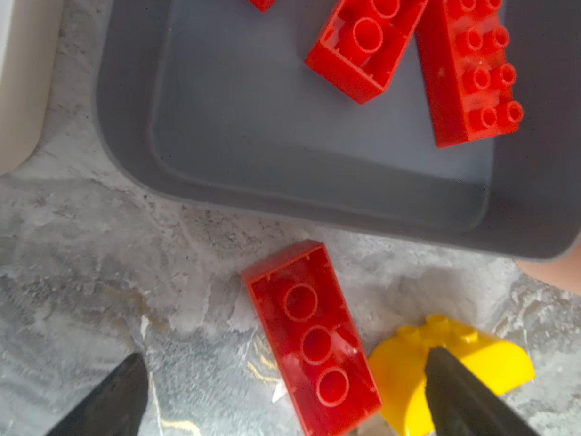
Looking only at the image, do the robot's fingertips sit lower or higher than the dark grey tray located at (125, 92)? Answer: The robot's fingertips are lower in the image.
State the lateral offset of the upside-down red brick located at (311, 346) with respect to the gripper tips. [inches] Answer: Around 0.4 inches to the right.
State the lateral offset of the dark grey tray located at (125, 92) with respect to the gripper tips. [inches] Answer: Around 2.0 inches to the left.
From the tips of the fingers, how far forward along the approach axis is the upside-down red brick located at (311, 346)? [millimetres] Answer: Roughly 21 millimetres.
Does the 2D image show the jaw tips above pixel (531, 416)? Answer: Yes.
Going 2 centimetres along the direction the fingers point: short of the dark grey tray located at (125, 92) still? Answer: yes
